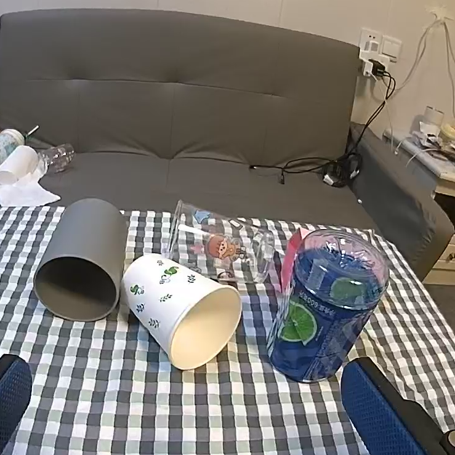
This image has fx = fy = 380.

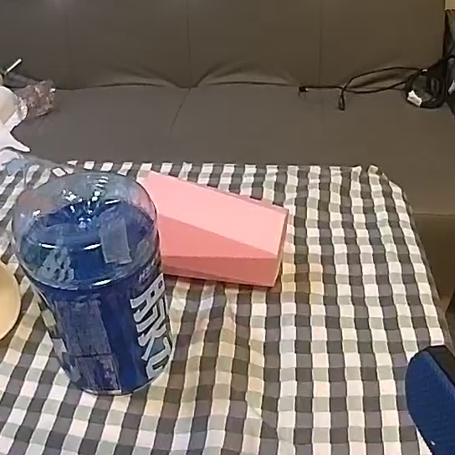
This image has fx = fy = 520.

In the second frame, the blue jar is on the left.
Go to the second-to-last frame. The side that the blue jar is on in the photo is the right.
